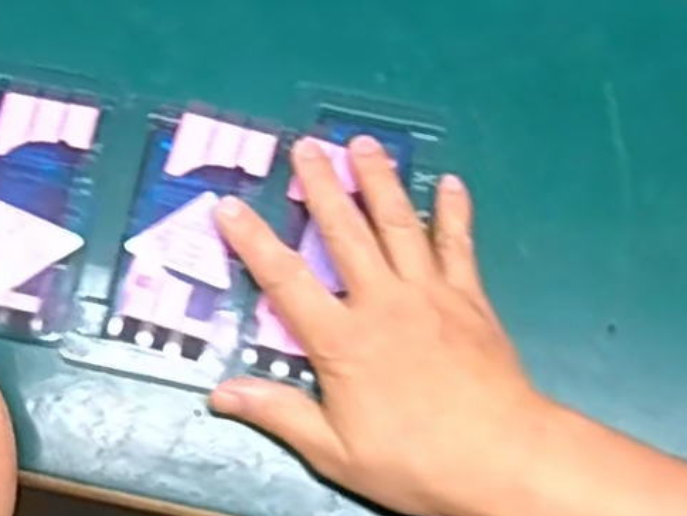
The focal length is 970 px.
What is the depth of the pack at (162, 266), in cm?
42.7
